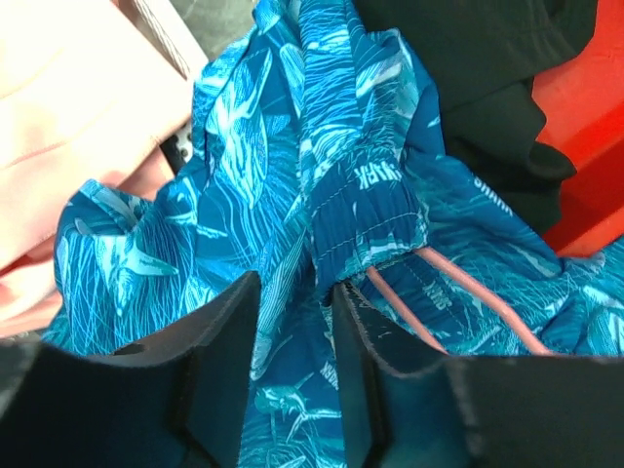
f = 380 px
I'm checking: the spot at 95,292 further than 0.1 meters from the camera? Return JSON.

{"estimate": true}

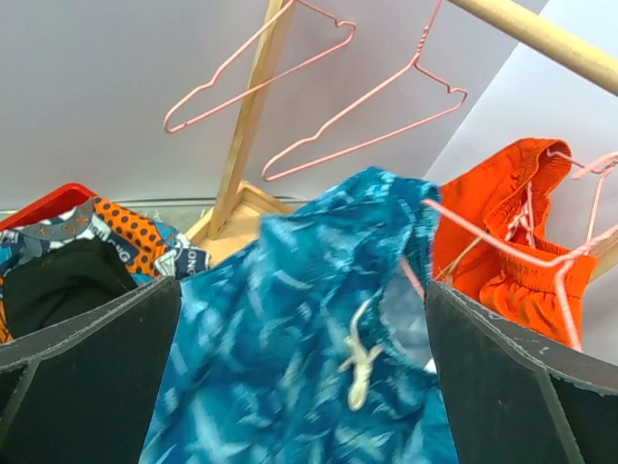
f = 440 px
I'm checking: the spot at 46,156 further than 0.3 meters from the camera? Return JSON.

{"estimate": true}

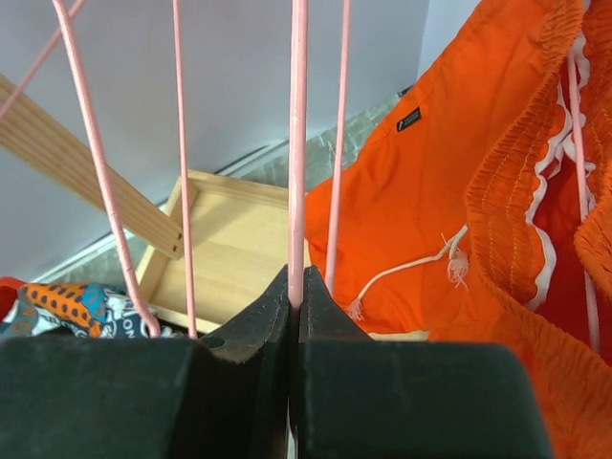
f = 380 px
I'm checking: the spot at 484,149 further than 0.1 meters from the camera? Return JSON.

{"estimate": true}

